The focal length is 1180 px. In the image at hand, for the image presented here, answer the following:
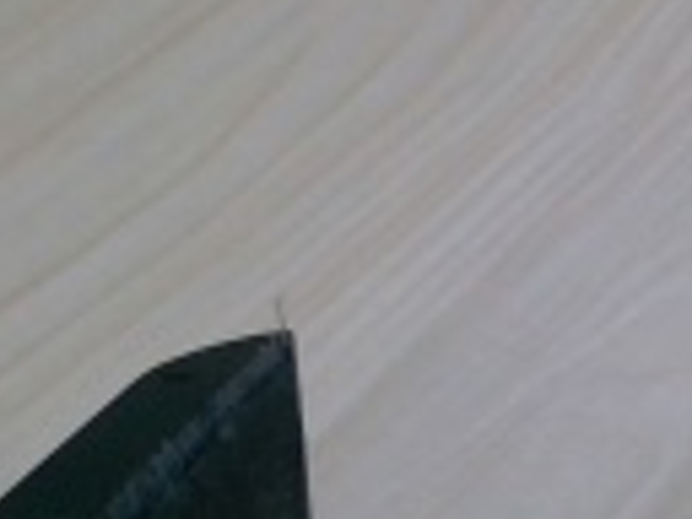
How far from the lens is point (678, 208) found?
274 mm

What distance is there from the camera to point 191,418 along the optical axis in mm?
84

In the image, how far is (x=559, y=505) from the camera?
0.237m

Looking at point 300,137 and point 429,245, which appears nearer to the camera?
point 429,245

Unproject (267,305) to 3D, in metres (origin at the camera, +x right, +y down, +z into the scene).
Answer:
(-0.016, 0.011, 0.279)

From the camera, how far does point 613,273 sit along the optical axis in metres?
0.266

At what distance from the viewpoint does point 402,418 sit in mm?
256

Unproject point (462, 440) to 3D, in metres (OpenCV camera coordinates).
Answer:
(0.025, 0.038, 0.250)

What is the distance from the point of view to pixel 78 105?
0.325m

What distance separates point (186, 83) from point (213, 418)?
0.247 metres

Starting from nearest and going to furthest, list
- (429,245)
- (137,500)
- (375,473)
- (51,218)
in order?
(137,500)
(375,473)
(429,245)
(51,218)

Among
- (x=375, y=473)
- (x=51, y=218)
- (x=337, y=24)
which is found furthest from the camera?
(x=337, y=24)

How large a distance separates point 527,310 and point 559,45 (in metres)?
0.083

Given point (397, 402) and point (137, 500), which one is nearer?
point (137, 500)

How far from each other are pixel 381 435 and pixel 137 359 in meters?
0.058

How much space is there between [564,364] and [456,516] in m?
0.041

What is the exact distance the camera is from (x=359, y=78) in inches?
12.43

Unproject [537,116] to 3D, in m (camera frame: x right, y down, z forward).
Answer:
(0.048, -0.036, 0.298)

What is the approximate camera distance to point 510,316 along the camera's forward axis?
0.265 meters

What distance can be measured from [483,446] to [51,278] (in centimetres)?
11.0

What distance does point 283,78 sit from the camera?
320 millimetres

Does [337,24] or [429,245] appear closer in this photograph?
[429,245]

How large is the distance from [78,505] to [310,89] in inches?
9.79
